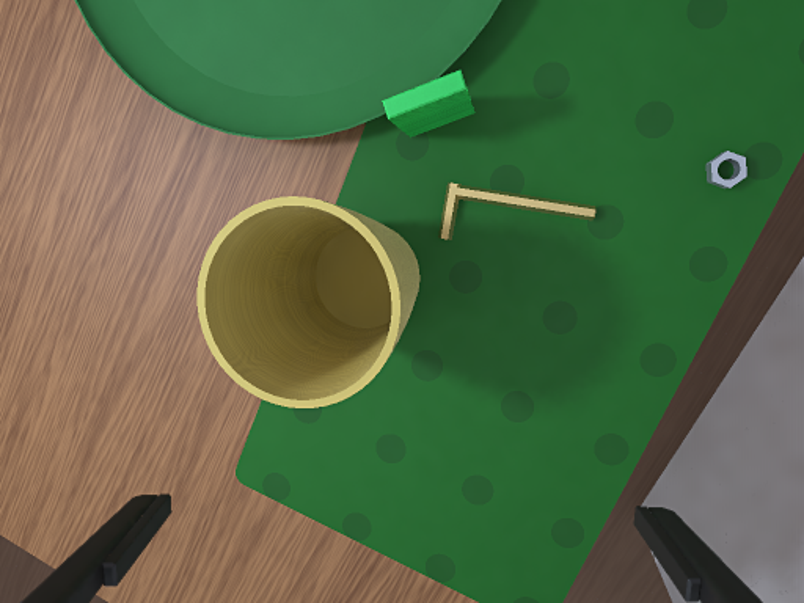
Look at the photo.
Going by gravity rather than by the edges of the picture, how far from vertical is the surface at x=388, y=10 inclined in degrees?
90°
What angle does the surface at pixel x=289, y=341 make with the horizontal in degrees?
85°
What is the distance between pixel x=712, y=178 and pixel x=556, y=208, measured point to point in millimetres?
77 millimetres
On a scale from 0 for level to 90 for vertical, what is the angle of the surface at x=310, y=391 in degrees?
86°
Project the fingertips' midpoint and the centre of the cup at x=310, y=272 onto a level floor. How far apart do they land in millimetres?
68 millimetres
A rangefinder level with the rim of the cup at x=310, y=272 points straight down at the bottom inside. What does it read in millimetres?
110 millimetres
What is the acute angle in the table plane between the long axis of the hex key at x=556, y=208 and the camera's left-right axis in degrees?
9°
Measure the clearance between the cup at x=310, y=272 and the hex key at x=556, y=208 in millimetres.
16 millimetres
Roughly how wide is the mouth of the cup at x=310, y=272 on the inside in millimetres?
78 millimetres
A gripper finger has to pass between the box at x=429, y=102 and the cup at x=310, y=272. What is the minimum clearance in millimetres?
45 millimetres
